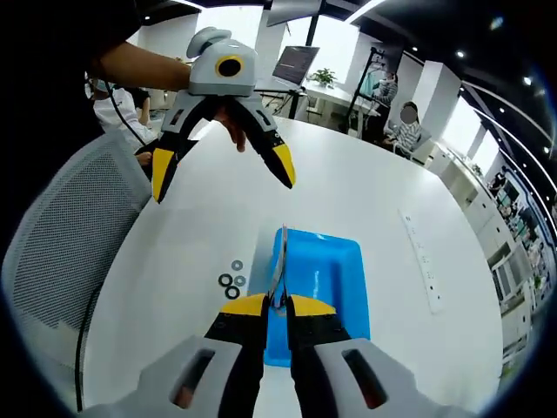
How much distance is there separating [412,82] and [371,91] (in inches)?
109.16

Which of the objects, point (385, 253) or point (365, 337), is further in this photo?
point (385, 253)

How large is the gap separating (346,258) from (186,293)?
0.232 metres

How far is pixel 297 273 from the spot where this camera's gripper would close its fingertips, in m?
0.134

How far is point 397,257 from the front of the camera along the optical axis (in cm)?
31.3

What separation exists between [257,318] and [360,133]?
2445 millimetres

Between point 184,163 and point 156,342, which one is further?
point 184,163

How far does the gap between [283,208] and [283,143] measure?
161 mm

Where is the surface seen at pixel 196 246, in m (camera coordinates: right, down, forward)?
(-0.125, 0.050, 0.253)

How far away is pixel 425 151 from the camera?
8.812 feet

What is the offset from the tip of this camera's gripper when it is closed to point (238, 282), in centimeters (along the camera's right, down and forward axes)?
(-6.0, 3.2, 10.5)

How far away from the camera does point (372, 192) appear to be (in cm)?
44.8

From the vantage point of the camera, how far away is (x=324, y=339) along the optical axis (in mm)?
60

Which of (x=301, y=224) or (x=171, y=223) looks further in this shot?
(x=301, y=224)

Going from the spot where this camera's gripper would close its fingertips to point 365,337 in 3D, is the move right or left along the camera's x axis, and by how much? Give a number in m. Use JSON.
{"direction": "right", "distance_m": 0.094}

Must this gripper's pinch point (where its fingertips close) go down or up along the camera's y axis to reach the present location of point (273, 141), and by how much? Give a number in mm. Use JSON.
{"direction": "up", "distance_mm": 140}

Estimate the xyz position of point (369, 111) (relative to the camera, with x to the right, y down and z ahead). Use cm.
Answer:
(105.2, -117.9, 173.6)

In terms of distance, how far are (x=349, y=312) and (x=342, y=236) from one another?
0.489 feet

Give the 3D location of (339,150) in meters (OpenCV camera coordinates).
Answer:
(0.210, -0.218, 0.593)

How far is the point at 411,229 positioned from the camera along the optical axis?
0.381 meters

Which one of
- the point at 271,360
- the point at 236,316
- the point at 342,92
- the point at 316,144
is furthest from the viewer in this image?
the point at 342,92

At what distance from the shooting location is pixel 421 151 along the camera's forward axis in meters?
2.682

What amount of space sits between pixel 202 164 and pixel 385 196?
0.487 meters

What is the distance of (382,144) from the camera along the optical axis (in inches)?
76.80

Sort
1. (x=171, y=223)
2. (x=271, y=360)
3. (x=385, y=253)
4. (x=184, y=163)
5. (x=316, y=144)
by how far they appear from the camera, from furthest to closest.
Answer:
(x=316, y=144) → (x=184, y=163) → (x=385, y=253) → (x=171, y=223) → (x=271, y=360)

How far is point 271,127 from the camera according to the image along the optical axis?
0.197 meters

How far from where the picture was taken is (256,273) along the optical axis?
9.67 inches
